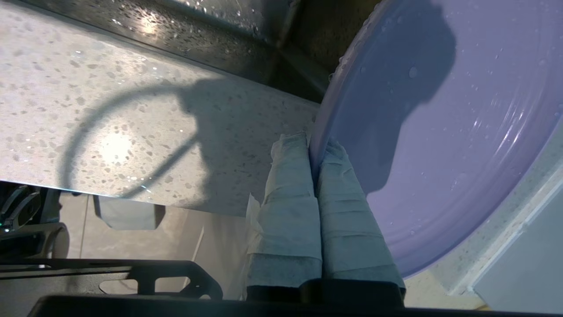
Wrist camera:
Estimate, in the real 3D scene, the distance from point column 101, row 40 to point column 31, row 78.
The real-world distance between point column 101, row 40 and point column 31, row 78 is approximately 1.7 in.

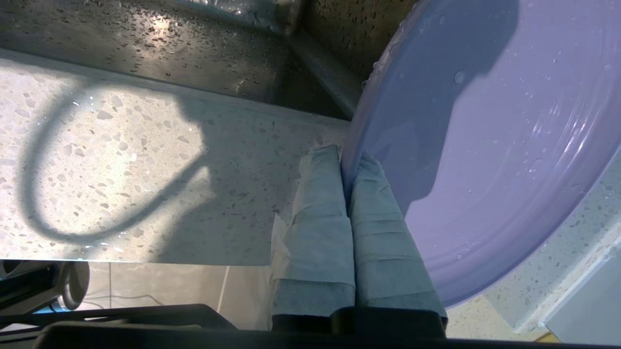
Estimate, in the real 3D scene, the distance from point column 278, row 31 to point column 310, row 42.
The real-world distance between point column 278, row 31 and point column 310, row 42 is approximately 2.1 in.

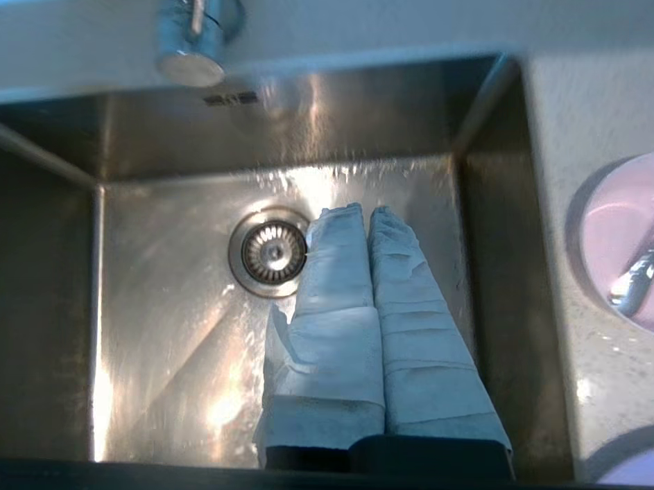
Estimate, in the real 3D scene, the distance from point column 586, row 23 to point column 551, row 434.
The real-world distance between point column 586, row 23 and point column 551, row 434 is approximately 13.1 in.

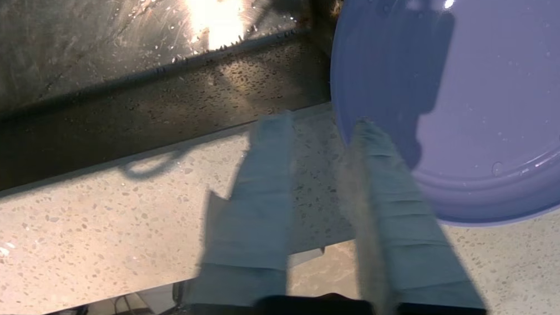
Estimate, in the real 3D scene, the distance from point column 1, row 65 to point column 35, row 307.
The real-world distance between point column 1, row 65 and point column 35, row 307 is approximately 11.7 in.

